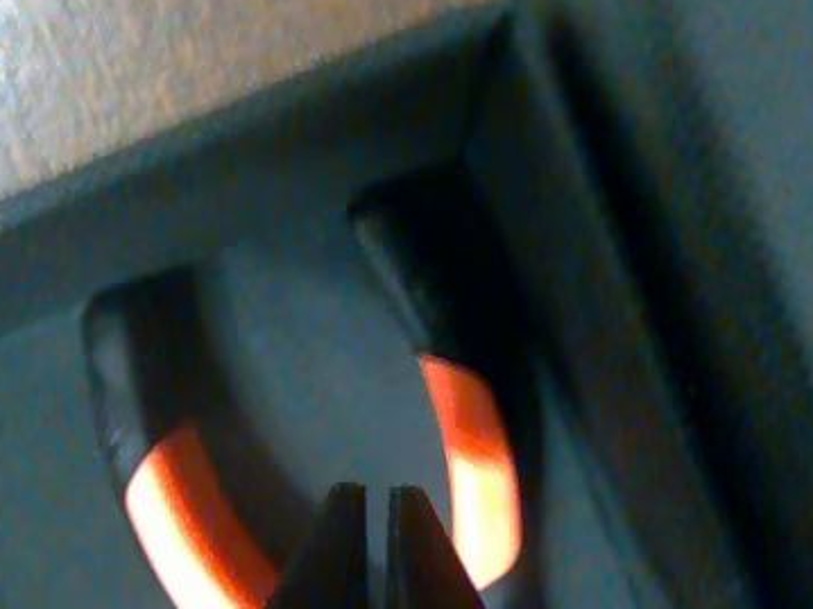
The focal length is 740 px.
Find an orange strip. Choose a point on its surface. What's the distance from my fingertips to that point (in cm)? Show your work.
Where the fingertips would meet: at (374, 523), depth ≈ 9.5 cm
Orange strip: at (209, 562), depth ≈ 12.0 cm
Forward = object depth − fingertip depth = 12.0 − 9.5 = 2.5 cm
Right of the fingertips ≈ -2.7 cm
Down from the fingertips ≈ 1.6 cm
Straight-line distance = √(forward² + right² + down²) = √(2.5² + (-2.7)² + 1.6²) = 4.0 cm
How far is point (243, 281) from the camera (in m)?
0.134
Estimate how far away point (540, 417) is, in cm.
13.2
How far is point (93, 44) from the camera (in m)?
0.135
